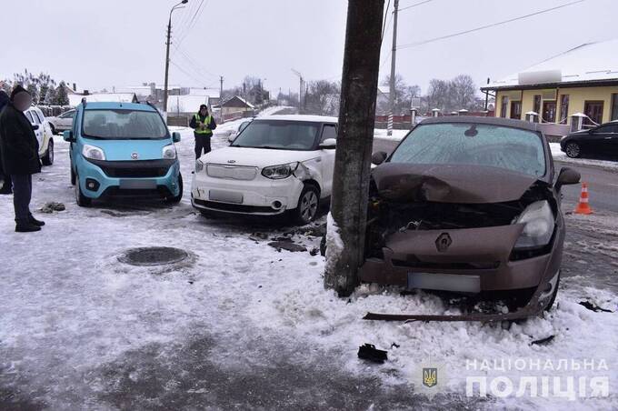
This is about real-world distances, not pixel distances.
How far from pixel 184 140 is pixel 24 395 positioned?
88.0ft

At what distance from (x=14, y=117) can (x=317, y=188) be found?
4204mm

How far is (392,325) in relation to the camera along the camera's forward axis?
3.96m

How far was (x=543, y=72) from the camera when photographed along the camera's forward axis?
3372cm

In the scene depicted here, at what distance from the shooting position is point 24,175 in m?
6.79

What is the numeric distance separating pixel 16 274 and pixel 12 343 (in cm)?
168

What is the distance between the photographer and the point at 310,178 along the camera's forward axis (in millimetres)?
7723

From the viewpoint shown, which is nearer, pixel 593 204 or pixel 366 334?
pixel 366 334

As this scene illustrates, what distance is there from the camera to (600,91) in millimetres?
30219

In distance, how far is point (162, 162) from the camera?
8.88 m

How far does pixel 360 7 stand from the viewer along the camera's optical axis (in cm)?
415

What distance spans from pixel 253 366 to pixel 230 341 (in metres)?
0.43

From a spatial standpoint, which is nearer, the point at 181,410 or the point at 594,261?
the point at 181,410

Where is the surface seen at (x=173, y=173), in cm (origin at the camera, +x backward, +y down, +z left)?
(-905, -56, 236)

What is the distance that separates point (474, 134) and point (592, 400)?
327 centimetres

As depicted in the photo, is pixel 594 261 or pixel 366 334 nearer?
pixel 366 334

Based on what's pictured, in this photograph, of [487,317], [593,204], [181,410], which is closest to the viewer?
[181,410]

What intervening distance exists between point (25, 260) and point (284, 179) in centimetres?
333

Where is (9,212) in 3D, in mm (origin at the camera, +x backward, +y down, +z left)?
(-8242, 108, 4740)

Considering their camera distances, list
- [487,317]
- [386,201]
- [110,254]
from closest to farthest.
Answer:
[487,317]
[386,201]
[110,254]

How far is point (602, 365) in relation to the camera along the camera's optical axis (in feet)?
11.6

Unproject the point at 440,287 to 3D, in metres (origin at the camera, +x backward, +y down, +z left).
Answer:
(-3.96, 0.63, -1.00)

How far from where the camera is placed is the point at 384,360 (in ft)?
11.8
